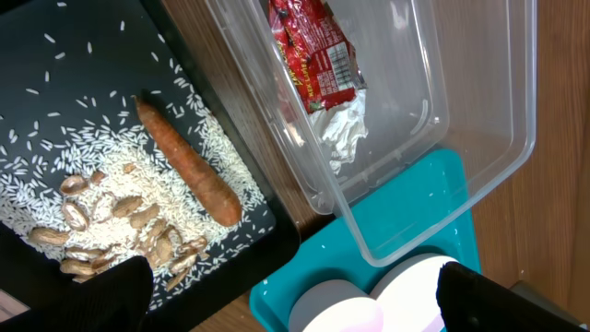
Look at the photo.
[request] For alignment with the black tray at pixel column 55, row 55, how should the TCP move sideways and vertically in the tool frame?
[A] 15.8 cm to the right, 5.2 cm up
[B] 15.8 cm to the right, 5.2 cm down
[C] 15.8 cm to the left, 5.2 cm up
[D] 15.8 cm to the left, 5.2 cm down
[reply] C
[request] How far the fingers are from the beige scraps?
[A] 13.0 cm
[B] 19.7 cm
[C] 29.8 cm
[reply] B
[request] How distant is the red wrapper from the gripper fingertips?
[A] 26.0 cm
[B] 17.6 cm
[reply] B
[request] What's the along-axis gap between the gripper tips and the carrot?
[A] 30.8 cm
[B] 14.4 cm
[reply] B
[request] how much do we shift the wrist sideways to center the fingers on the foil ball
[A] 4.0 cm to the left
[B] 4.0 cm to the right
[reply] B
[request] How far left/right must the TCP travel to sit in line with the carrot?
[A] 8.4 cm to the right
[B] 8.4 cm to the left
[reply] B
